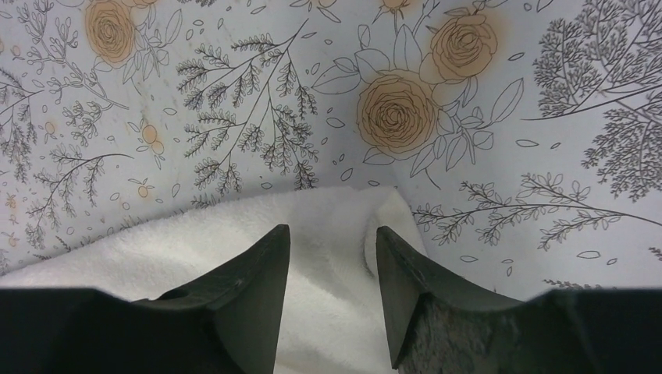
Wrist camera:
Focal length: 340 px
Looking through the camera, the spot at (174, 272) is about 21.5 cm away.
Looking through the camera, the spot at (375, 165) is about 17.4 cm away.
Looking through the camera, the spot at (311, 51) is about 16.9 cm away.
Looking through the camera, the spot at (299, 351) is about 20.8 cm away.
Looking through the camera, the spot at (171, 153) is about 21.5 cm away.
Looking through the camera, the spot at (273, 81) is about 18.0 cm away.
